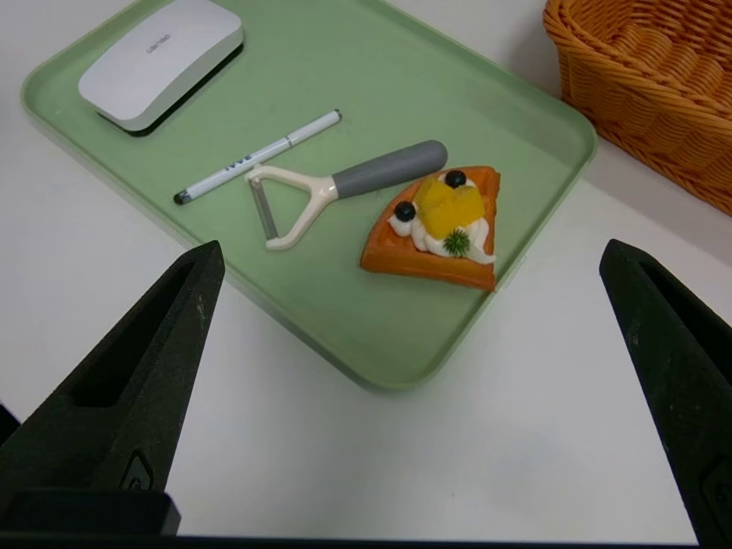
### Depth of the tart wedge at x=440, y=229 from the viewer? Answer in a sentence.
The camera is separated from the tart wedge at x=440, y=229 by 29.1cm.

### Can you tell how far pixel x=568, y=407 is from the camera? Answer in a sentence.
The range from the camera to pixel x=568, y=407 is 30.0cm.

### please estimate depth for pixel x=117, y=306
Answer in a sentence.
In camera coordinates, pixel x=117, y=306 has a depth of 31.9cm.

